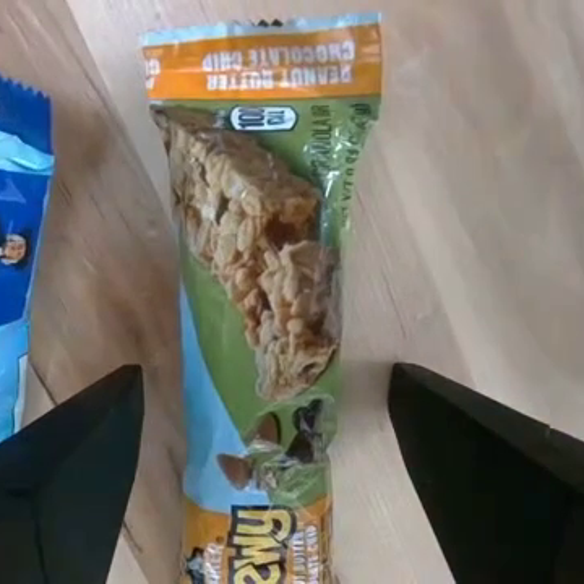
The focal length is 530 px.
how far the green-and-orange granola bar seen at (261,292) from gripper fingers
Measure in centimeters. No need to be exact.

4

